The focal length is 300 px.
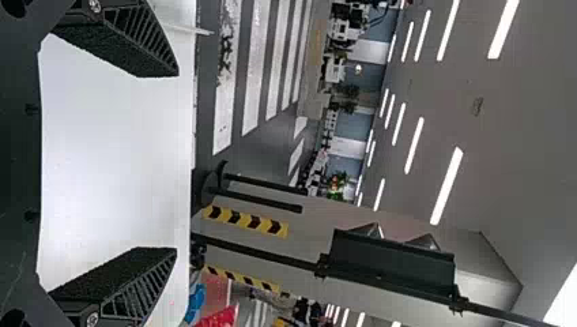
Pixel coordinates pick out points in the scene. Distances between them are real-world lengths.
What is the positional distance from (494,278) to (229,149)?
2.604m

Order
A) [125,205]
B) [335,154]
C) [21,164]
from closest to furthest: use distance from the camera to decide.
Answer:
[21,164], [125,205], [335,154]

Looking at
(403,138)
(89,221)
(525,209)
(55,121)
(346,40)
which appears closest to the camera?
(55,121)

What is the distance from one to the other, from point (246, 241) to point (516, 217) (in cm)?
237.2

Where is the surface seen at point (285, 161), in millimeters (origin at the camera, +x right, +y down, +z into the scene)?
(-79, -15, 6605)

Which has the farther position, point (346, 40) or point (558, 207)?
point (346, 40)

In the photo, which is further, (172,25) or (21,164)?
(172,25)

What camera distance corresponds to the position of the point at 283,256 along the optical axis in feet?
5.859

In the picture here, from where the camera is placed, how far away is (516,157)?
2.696 m

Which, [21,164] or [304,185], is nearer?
[21,164]

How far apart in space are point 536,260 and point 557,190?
1.803ft

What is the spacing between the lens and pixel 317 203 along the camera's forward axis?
10.362ft

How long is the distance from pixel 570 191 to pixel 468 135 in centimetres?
188.2

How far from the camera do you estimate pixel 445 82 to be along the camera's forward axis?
5162mm

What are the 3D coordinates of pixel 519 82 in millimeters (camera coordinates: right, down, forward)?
(2286, -791, 2898)

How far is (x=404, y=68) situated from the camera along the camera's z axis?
30.818 feet

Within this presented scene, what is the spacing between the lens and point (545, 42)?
2629 millimetres

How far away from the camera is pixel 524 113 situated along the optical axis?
2695 millimetres

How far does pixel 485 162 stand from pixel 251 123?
2.690 m

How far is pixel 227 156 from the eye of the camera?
308.6 cm

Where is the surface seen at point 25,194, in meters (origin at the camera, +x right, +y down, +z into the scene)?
(-0.113, 0.014, 0.126)

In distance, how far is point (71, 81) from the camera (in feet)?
1.227

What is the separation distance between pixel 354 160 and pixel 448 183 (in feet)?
39.180
